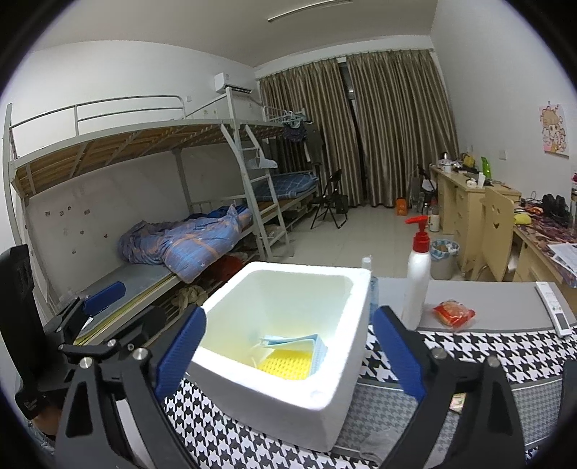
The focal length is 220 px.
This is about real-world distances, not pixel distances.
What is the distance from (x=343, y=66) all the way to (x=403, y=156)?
191.5 centimetres

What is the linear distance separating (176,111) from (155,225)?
1.547 meters

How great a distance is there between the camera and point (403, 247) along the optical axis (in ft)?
6.976

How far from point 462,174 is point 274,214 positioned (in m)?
2.189

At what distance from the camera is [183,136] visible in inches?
69.65

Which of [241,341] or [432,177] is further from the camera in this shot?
[432,177]

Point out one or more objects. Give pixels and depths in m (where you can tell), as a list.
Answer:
- yellow sponge (289,364): 0.278 m
- grey table (505,318)
- red soft packet (453,313): 0.304 m
- blue face mask (289,341): 0.270 m
- white pump bottle (417,281): 0.289 m

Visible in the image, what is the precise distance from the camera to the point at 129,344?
103mm

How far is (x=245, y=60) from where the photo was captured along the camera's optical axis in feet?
9.867

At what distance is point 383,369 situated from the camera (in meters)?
0.276

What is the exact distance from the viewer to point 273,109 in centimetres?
355.7

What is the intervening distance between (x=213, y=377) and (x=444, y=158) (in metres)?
3.533

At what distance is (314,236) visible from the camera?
9.247 ft

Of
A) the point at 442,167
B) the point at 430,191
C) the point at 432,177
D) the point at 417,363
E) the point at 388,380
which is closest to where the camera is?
the point at 417,363

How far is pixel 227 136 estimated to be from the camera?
5.563ft

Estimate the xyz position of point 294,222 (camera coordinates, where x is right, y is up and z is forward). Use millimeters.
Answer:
(82, 343, 3248)

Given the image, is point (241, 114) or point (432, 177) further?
point (241, 114)

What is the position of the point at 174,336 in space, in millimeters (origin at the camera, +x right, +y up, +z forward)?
(-49, -39, 81)
